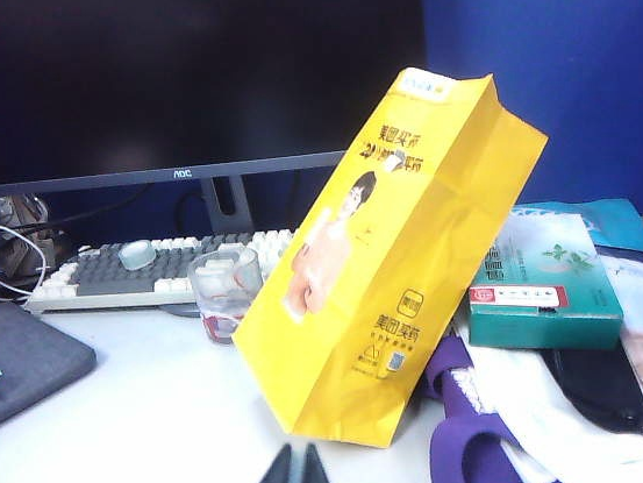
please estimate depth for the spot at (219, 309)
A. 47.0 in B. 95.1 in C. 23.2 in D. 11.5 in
C. 23.2 in

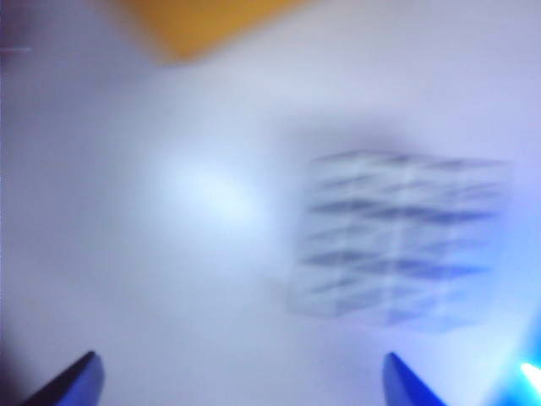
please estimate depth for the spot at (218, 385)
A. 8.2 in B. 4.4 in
A. 8.2 in

